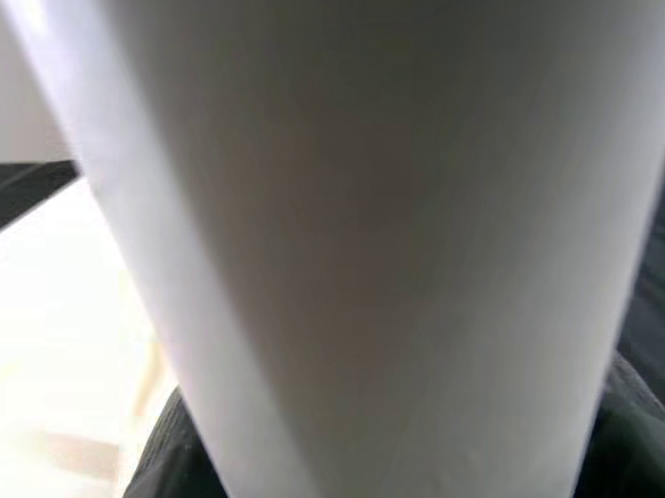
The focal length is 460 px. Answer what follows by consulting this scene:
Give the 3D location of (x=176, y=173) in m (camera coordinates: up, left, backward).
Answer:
(0.008, 0.017, -0.050)

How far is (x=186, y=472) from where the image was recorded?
0.205 ft

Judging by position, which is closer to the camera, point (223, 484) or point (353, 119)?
point (353, 119)

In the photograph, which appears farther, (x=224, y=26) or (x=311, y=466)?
(x=311, y=466)

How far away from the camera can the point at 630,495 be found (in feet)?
0.195

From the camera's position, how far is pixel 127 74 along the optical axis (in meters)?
0.047

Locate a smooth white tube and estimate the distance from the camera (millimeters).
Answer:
(374, 229), 47 millimeters

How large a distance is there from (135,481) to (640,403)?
0.227ft

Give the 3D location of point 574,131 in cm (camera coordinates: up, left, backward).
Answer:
(1.2, -2.5, -4.8)

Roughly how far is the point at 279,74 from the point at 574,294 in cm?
4.3

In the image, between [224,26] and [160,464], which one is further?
[160,464]

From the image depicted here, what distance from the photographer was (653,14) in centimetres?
6.7

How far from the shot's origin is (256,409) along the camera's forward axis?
0.198ft

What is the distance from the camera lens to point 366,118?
43 millimetres

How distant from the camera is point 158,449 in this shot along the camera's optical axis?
2.57 inches

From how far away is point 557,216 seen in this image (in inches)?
1.98

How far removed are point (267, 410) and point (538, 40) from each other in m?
0.052
